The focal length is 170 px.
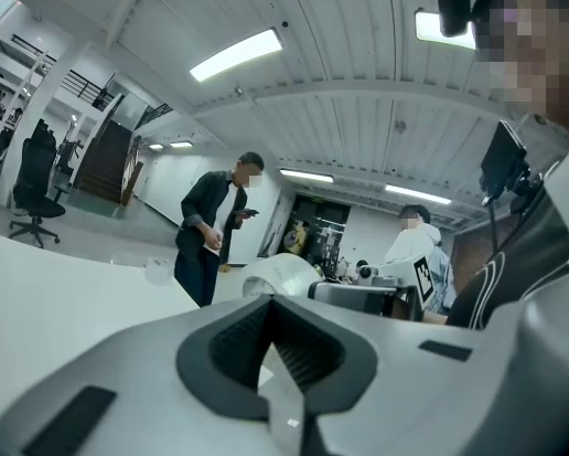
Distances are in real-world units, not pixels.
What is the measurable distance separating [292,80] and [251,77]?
531 millimetres

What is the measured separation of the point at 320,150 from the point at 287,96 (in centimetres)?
136.1

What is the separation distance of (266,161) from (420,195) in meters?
3.028

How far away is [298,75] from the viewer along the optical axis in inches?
54.85

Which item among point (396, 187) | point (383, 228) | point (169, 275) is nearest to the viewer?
point (169, 275)

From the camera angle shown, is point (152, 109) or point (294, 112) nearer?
point (294, 112)

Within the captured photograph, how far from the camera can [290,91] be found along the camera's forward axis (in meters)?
1.532

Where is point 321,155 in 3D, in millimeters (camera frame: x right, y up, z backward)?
(711, 1362, -2925)

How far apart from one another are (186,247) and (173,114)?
3953 mm

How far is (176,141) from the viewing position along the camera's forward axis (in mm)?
3612

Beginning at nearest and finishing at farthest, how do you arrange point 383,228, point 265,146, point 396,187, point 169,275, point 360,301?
1. point 360,301
2. point 169,275
3. point 396,187
4. point 265,146
5. point 383,228

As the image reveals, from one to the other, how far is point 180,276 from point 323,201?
12.705 ft

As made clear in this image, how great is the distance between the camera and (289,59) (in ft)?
3.963

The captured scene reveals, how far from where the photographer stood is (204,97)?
2078 mm

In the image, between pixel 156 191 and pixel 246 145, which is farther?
pixel 156 191

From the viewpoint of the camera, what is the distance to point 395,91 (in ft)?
3.569

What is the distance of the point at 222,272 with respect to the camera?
3.013m

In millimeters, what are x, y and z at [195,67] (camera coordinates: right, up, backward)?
(-899, 1638, -1121)

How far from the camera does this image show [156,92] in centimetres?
173.2

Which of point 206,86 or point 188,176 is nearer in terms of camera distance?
point 206,86

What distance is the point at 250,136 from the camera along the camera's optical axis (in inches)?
117.71

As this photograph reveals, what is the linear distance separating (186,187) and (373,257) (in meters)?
4.889

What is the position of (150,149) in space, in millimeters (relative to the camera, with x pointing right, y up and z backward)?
(-4595, 2626, -4312)
